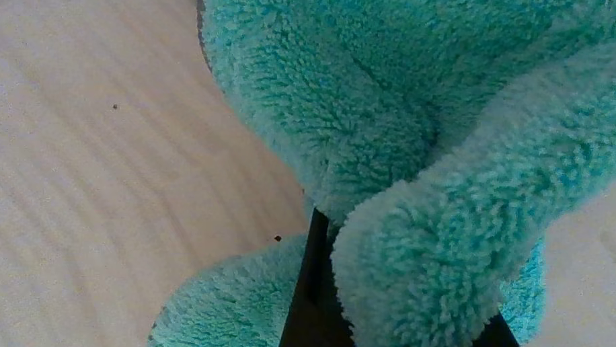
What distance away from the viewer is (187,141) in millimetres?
214

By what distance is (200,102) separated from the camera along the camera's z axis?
222 millimetres

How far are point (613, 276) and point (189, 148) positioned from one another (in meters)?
0.20

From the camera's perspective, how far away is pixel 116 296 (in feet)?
0.61

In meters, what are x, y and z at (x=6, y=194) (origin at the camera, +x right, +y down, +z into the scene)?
(-0.135, 0.010, 0.204)

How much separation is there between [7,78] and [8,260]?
0.310 feet

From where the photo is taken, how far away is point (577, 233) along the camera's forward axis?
0.620 ft

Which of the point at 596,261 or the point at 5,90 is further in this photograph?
the point at 5,90

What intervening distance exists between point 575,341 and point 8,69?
0.30m

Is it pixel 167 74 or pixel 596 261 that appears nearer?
pixel 596 261

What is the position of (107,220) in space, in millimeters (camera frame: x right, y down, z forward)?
(-88, 21, 198)

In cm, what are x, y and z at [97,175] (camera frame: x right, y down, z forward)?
(-9.6, 0.1, 20.7)

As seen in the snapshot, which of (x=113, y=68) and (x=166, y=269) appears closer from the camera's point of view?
(x=166, y=269)

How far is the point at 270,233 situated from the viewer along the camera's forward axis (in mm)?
195

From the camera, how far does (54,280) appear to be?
0.617ft

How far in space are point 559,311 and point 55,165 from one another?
0.24 metres

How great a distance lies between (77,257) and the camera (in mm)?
192

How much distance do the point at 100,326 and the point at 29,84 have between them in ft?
0.42

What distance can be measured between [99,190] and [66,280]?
1.61 inches

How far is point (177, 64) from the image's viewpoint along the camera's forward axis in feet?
0.76

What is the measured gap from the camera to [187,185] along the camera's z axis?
20.5cm
